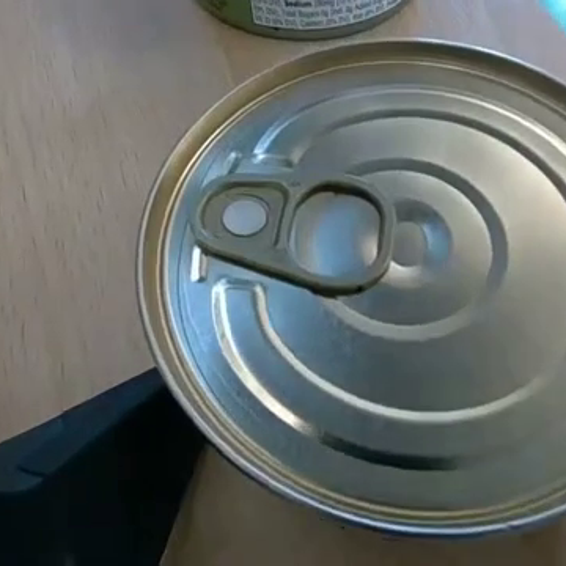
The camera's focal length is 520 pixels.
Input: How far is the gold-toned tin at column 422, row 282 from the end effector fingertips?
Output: 3.6cm.
